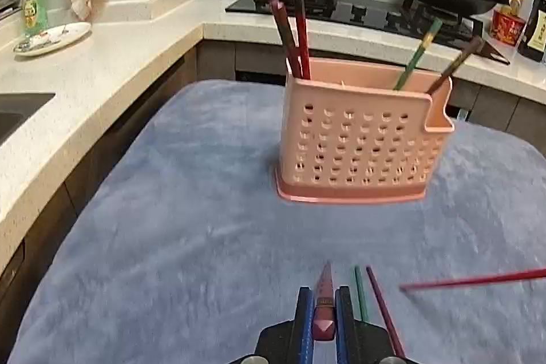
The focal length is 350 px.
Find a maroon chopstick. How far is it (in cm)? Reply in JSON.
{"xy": [276, 5], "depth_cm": 23.5}
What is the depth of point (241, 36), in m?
0.710
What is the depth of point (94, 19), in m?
0.652
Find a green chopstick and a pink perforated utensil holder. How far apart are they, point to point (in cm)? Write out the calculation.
Green chopstick: pixel (438, 23), depth ≈ 33.9 cm
Pink perforated utensil holder: pixel (356, 139), depth ≈ 34.6 cm
Difference in the image plane ≈ 16.6 cm
Depth difference = 34.6 - 33.9 = 0.7 cm
Straight-line distance = √(difference in the image plane² + depth difference²) = √(16.6² + 0.7²) = 16.6 cm
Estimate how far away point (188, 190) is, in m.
0.380
